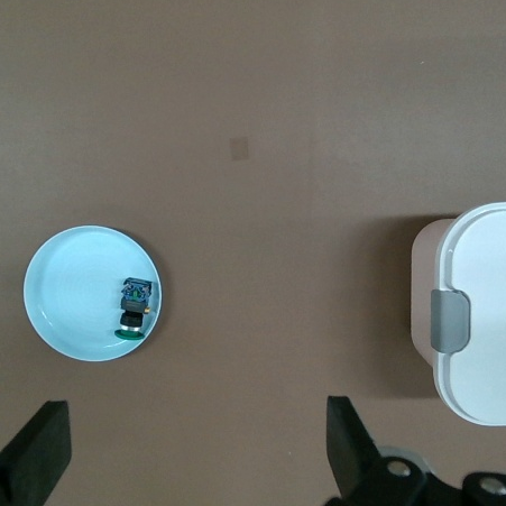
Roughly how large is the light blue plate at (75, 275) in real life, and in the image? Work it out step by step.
Real size ~ 18.4 cm
Edges: (24, 293), (161, 293)
Apparent size = 161 - 24 = 137 px
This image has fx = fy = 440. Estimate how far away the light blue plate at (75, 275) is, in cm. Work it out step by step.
Depth = focal length * real size / apparent size = 440 * 18.4 / 137 = 59.1 cm
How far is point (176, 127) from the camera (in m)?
0.57
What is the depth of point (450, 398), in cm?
45.7
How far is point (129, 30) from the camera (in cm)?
55.9
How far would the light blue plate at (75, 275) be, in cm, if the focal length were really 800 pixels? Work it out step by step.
Depth = focal length * real size / apparent size = 800 * 18.4 / 137 = 107.4 cm
